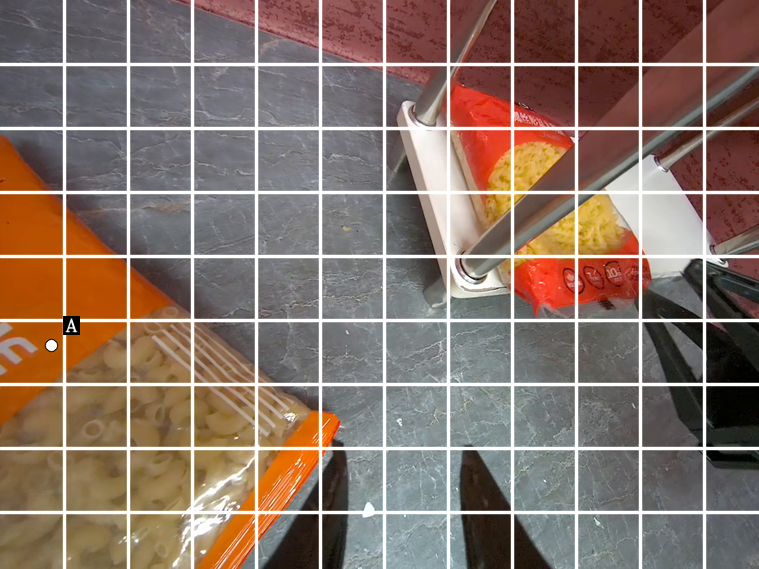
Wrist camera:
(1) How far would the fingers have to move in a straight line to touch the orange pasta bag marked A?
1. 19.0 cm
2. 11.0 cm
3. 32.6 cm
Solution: 1
